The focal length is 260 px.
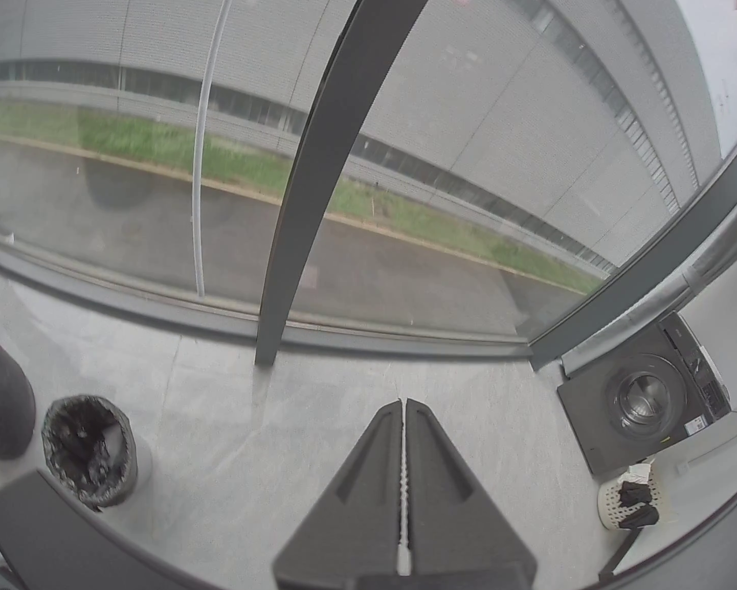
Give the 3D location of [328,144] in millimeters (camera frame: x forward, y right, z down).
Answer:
(347, -62, -213)

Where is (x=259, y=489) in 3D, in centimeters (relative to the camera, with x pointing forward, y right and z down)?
(66.3, -32.2, 56.1)

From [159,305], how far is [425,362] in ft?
3.532

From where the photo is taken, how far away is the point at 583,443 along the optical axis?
1175 millimetres

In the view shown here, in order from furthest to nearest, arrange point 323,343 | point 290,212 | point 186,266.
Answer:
point 323,343 → point 186,266 → point 290,212

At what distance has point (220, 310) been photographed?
2.909ft

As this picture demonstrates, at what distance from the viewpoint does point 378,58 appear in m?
0.256

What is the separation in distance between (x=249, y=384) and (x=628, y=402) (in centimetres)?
175.0

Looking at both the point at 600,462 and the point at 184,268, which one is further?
the point at 600,462

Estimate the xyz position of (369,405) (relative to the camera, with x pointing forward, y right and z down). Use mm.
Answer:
(968, -1, 410)

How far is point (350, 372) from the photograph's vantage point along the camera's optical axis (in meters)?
1.021

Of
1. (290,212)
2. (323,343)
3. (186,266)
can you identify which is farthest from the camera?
(323,343)

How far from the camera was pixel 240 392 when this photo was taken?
2.669ft

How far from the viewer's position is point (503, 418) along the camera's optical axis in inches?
45.63

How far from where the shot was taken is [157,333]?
30.93 inches

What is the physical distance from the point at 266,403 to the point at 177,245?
54.6cm

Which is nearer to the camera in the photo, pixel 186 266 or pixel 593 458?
pixel 186 266

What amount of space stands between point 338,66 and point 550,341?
65.71 inches

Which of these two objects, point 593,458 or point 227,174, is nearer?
point 227,174

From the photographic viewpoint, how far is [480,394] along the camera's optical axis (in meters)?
1.201

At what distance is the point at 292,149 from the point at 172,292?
25.87 inches

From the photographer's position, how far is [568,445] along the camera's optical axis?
3.890ft

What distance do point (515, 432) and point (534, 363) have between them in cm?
52.4
